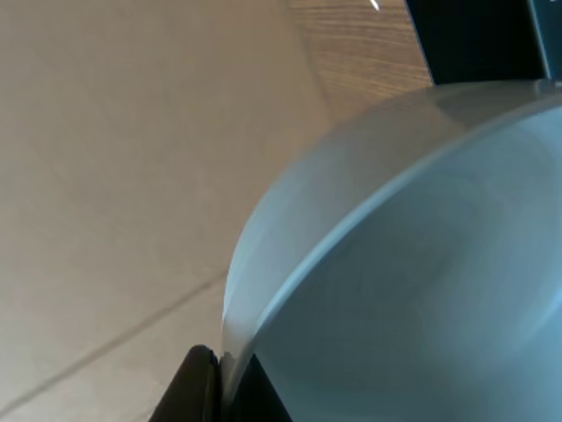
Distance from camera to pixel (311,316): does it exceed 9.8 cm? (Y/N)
Y
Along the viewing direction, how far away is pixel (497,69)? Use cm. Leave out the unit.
19.6
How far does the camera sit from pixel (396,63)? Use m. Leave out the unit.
0.293
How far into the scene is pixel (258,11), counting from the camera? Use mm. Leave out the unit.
355
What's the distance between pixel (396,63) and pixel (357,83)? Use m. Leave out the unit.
0.055
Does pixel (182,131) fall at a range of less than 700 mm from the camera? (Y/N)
Y
